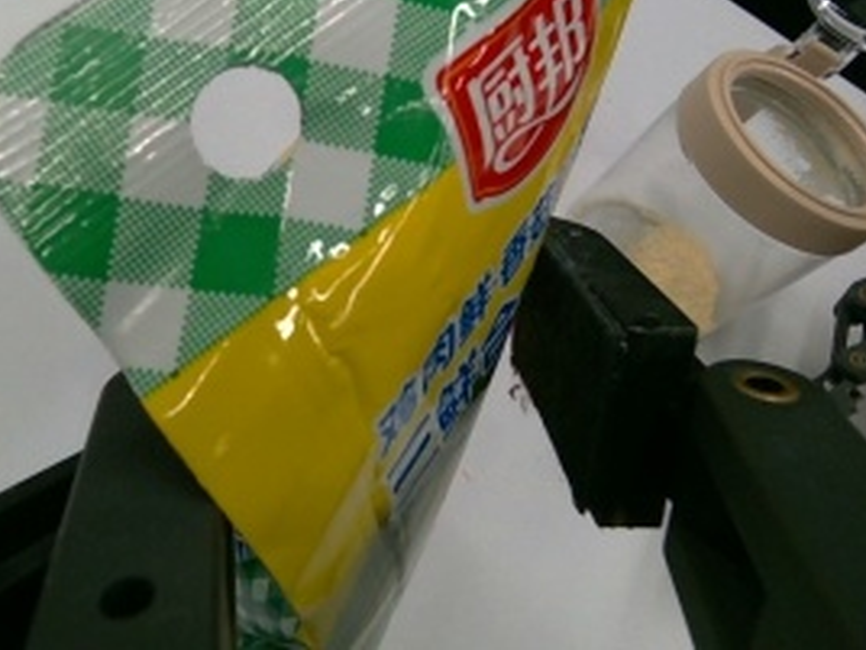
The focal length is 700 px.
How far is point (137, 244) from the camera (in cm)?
5.9
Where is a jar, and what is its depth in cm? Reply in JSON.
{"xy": [751, 189], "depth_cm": 22.3}
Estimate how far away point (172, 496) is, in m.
0.062
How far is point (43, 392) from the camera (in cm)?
20.3
